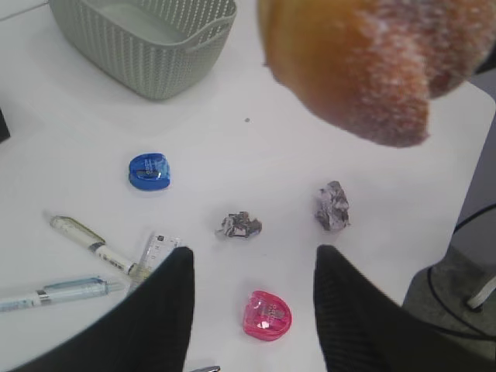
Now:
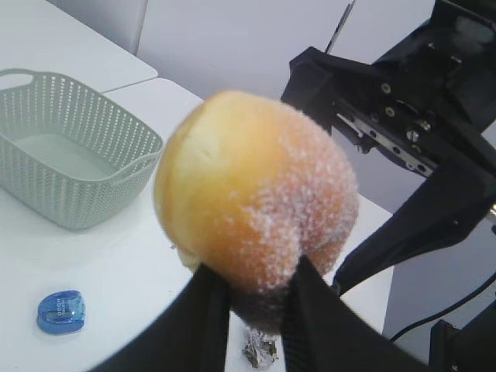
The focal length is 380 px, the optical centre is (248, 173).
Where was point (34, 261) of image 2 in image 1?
[121, 126]
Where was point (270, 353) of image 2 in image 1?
[342, 219]
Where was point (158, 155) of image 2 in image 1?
[232, 19]
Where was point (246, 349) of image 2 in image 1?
[319, 214]
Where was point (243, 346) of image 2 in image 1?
[316, 212]
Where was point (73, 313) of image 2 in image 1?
[159, 173]
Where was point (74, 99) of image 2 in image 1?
out of view
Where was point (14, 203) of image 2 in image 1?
[98, 72]
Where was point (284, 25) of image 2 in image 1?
out of view
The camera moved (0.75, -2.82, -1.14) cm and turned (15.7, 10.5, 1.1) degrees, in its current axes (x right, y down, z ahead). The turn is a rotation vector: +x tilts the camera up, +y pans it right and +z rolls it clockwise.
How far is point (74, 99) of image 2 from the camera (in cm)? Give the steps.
Same point in image 1: out of view, so can't triangulate
Depth by eye: about 54.8 cm
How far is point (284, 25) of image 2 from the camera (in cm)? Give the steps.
Same point in image 1: out of view, so can't triangulate
Depth by eye: about 79.4 cm
